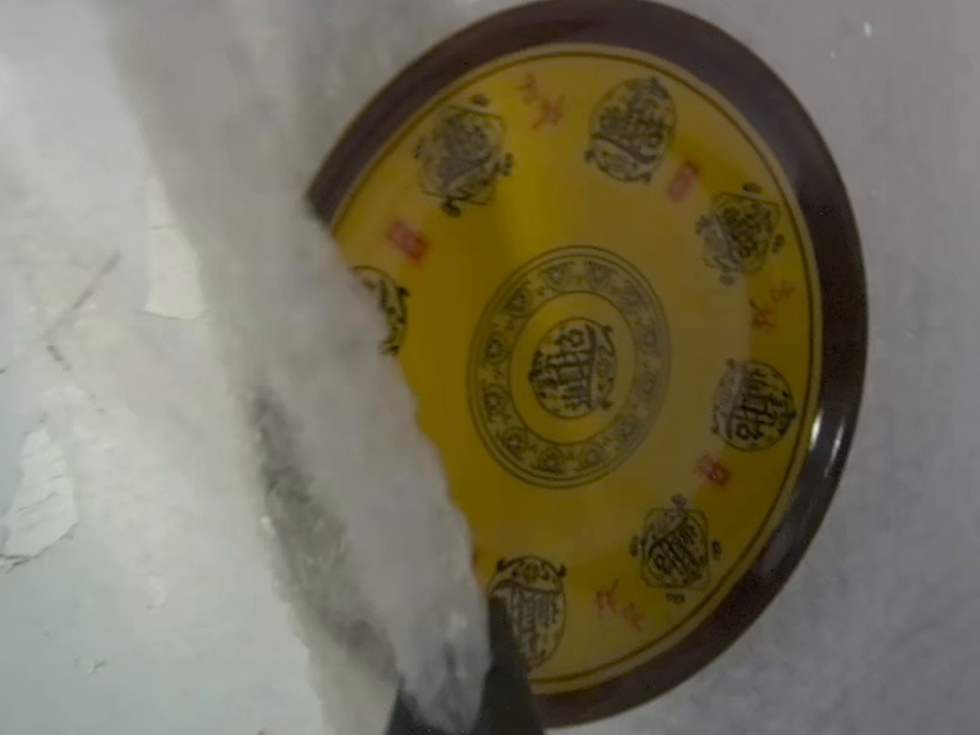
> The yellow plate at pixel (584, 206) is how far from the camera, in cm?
Somewhere near 15.7cm.
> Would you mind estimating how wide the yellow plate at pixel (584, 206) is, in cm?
Just about 12.5cm.
